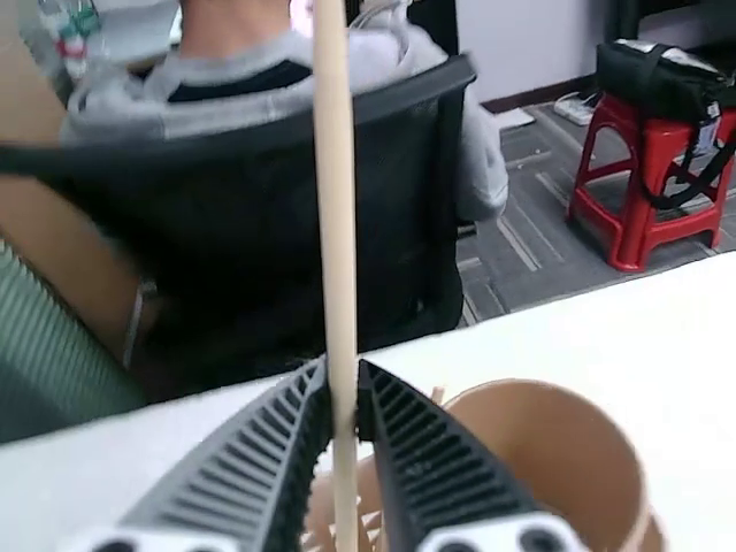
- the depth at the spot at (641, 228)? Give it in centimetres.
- It's 136.1 centimetres away.
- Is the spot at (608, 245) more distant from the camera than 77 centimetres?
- yes
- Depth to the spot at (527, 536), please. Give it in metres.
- I'd estimate 0.073 metres.
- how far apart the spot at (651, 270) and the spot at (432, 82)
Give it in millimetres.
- Approximately 1149 millimetres.
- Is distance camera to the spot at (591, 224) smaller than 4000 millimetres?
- yes
